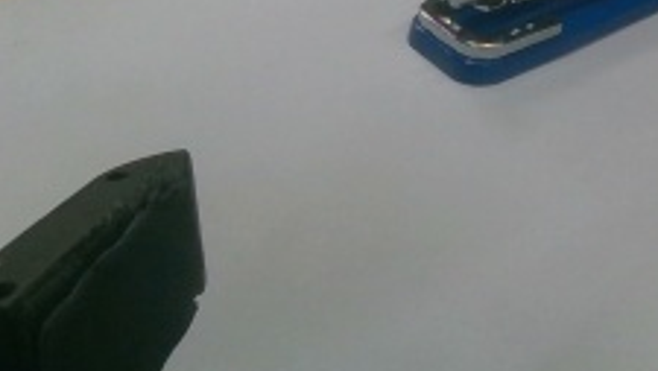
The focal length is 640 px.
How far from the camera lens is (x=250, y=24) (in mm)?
310

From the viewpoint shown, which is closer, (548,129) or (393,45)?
(548,129)

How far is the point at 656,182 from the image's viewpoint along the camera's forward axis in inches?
8.01

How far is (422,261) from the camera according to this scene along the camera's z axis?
0.632ft

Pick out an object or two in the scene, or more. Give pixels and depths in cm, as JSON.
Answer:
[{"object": "stapler", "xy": [554, 16], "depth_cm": 26.2}]

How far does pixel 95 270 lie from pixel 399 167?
161mm

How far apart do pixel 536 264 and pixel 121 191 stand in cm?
13.7

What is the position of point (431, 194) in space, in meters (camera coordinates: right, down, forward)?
(0.035, 0.003, 0.213)

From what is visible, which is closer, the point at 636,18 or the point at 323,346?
the point at 323,346

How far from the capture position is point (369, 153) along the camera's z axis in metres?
0.231

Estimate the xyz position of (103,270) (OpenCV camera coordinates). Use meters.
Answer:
(-0.024, 0.009, 0.074)

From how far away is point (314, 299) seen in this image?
0.617 ft

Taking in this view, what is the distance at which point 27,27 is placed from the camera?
32.6cm

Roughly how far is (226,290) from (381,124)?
8.8cm

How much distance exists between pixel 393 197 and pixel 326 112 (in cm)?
5.6

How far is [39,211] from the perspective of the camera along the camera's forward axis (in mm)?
229

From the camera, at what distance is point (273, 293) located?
19.1 cm

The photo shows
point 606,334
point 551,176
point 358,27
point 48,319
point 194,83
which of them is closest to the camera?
point 48,319
